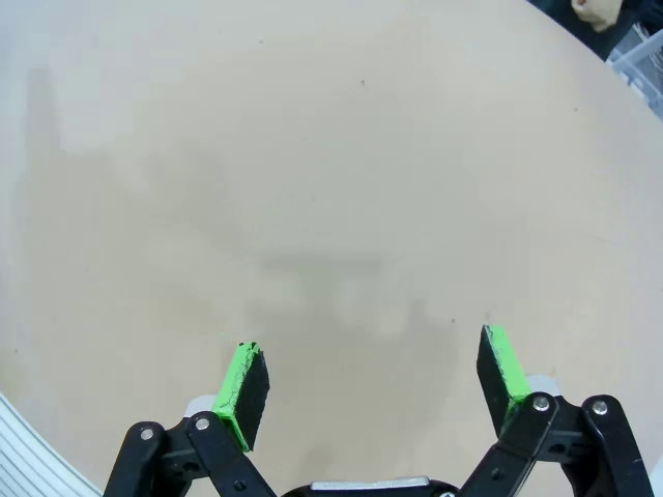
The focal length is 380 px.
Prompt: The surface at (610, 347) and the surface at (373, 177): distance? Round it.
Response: Approximately 25 centimetres.

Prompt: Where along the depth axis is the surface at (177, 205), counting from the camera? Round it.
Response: Approximately 25 centimetres.

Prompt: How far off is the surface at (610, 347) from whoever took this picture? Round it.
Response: Approximately 26 centimetres.

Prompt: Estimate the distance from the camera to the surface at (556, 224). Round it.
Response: Approximately 26 centimetres.

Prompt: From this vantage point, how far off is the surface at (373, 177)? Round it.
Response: Approximately 26 centimetres.

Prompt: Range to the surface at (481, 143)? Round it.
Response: Approximately 27 centimetres.

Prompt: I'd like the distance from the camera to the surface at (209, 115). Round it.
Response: Approximately 26 centimetres.

